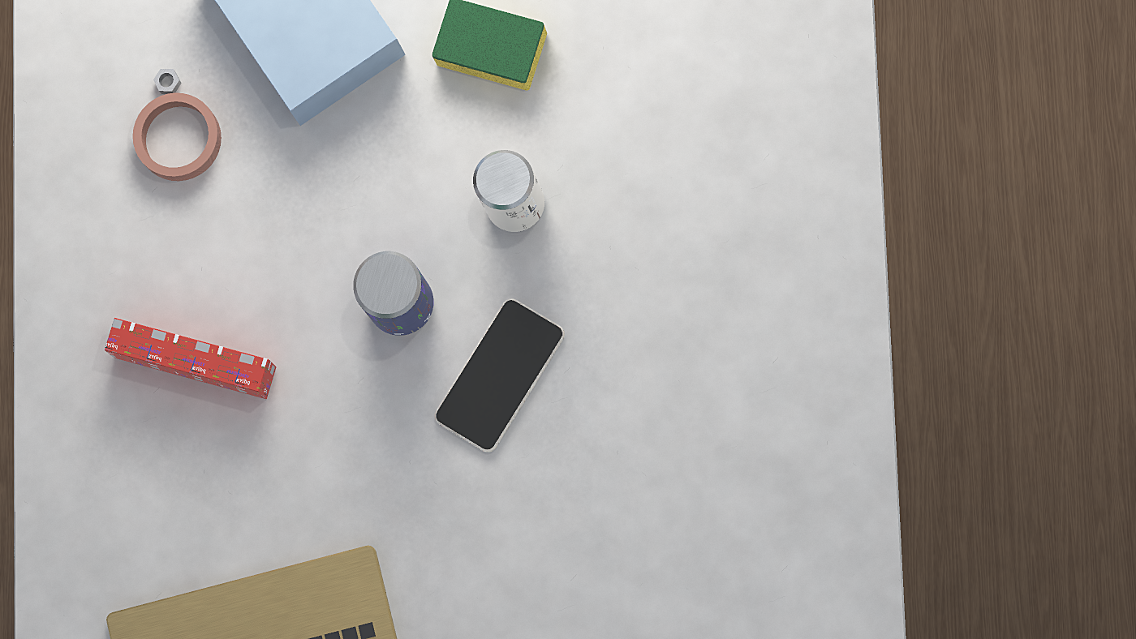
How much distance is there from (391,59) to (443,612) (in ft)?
2.037

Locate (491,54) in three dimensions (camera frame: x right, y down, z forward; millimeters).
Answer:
(-85, -293, 3889)

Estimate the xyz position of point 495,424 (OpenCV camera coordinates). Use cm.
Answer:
(-7.9, 11.5, 384.3)

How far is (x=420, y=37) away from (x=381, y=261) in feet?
0.986

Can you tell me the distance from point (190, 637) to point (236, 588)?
7.3cm

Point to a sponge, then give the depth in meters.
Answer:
(489,44), 3.891 meters

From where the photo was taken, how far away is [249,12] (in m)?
3.895

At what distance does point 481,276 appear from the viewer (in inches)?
152.89

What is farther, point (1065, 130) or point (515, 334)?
point (1065, 130)

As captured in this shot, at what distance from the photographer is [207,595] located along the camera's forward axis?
3.834m

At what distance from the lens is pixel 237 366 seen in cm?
383.9

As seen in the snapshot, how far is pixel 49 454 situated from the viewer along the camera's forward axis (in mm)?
3892

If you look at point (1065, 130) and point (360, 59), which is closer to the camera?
point (360, 59)

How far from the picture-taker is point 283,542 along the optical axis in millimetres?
3849

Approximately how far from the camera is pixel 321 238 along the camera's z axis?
3909 millimetres

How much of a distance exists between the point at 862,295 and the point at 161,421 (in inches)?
30.93

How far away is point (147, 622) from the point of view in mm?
3835
